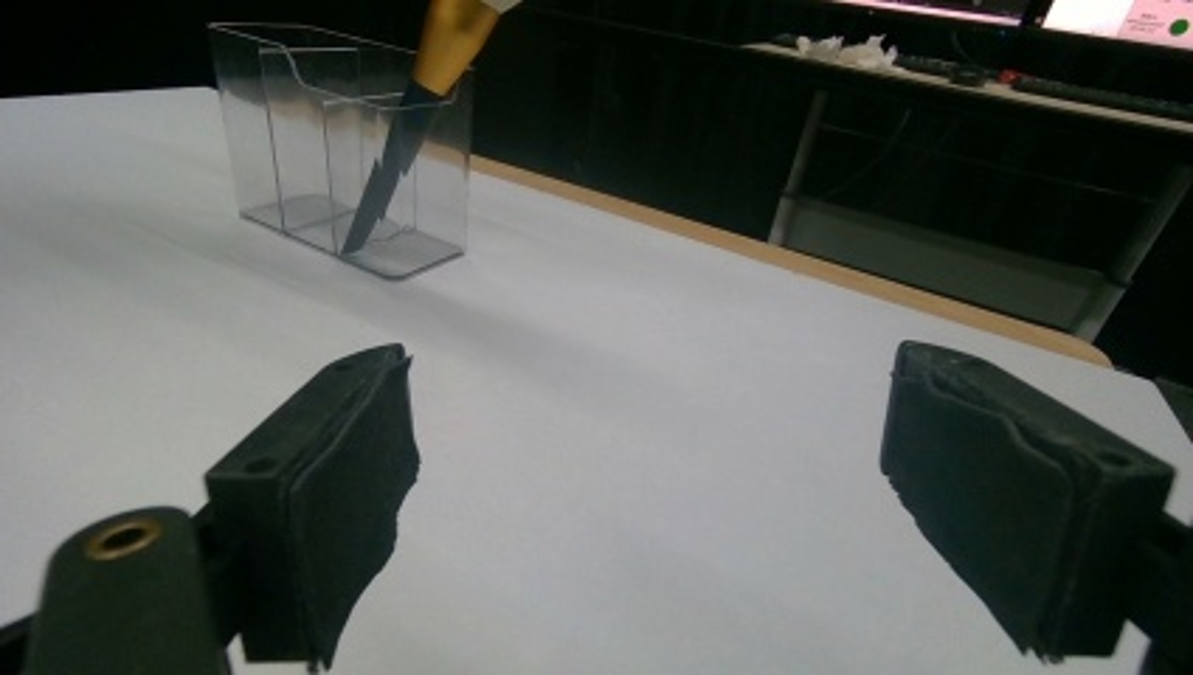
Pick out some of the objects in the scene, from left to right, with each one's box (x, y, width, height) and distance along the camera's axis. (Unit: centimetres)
clear plastic organizer: [208, 22, 265, 256], 28.9 cm
crumpled white tissue: [796, 37, 102, 33], 115.5 cm
black keyboard: [895, 53, 62, 26], 122.3 cm
black keyboard: [1010, 76, 183, 45], 120.4 cm

